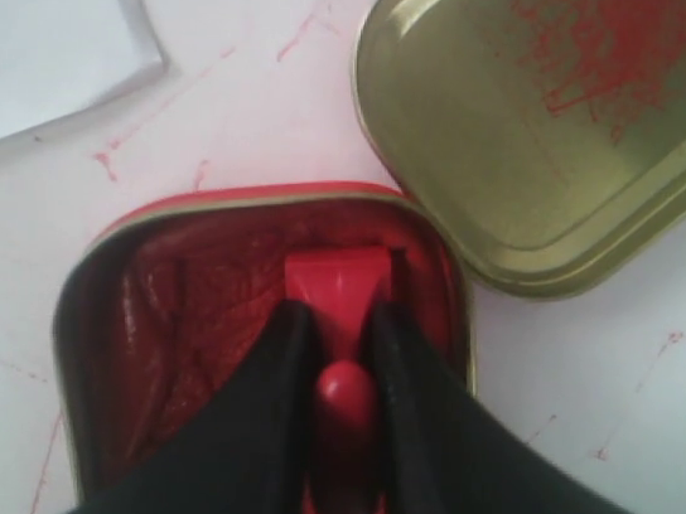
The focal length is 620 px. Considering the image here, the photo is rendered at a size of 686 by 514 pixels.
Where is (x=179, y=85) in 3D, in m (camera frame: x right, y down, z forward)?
(-0.034, -0.036, 0.128)

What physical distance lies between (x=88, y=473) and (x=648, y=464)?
14.5 cm

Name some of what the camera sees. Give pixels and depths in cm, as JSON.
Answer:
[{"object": "oval red ink tin", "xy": [150, 316], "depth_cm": 13.0}, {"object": "gold oval lid", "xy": [569, 103], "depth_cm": 14.2}, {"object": "red stamp", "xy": [337, 285], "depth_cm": 11.3}]

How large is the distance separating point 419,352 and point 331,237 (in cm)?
4.3

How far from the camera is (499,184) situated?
145mm

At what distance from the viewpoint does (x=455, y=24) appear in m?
0.13

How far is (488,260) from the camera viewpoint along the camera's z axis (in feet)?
0.49

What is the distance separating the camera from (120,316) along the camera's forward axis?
0.422 ft

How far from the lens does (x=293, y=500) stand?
0.07 metres

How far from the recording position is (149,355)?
0.13 meters

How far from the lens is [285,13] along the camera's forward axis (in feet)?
0.42

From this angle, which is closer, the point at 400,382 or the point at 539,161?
the point at 400,382

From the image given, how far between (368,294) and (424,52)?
56mm

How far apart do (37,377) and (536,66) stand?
13.1cm

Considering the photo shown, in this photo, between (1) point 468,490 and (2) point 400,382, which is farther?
(2) point 400,382

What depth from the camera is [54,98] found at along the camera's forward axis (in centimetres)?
12.4

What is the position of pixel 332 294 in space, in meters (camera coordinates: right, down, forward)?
(-0.002, 0.007, 0.113)

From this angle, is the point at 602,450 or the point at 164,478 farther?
the point at 602,450
